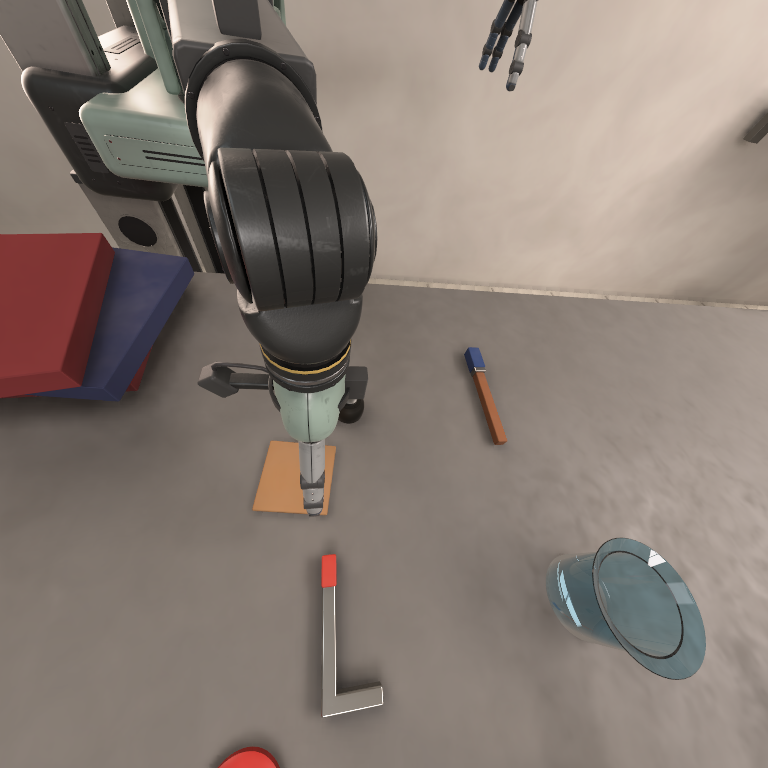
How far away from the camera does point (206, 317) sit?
1.634 feet

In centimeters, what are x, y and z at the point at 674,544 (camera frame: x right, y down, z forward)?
(41.3, 22.8, 40.8)

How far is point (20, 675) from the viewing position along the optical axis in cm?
25.1

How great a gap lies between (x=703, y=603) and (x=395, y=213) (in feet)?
5.897

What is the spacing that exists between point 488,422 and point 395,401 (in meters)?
0.155

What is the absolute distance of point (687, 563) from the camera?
39.6 cm

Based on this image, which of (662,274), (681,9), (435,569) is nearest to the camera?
(435,569)

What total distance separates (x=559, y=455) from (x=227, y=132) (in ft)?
1.745

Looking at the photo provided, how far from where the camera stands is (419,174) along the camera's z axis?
1.468 m

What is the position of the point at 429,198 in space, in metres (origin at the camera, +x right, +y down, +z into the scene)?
(0.249, -1.015, 1.570)

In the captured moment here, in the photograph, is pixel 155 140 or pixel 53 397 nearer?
pixel 53 397

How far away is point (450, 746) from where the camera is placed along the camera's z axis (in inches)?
10.55

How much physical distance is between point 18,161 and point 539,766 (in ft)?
7.971

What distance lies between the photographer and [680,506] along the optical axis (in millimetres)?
443

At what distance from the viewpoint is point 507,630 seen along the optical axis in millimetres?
323

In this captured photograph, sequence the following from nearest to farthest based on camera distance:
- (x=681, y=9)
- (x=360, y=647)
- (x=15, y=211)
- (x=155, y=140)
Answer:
1. (x=360, y=647)
2. (x=155, y=140)
3. (x=681, y=9)
4. (x=15, y=211)

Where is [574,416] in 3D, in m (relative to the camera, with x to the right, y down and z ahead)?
(0.337, 0.057, 0.507)

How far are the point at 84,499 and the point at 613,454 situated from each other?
738mm

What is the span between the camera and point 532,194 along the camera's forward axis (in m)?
1.608

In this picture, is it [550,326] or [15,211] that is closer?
[550,326]

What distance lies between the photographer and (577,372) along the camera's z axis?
569mm

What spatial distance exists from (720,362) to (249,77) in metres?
0.996

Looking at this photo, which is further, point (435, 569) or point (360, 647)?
point (435, 569)
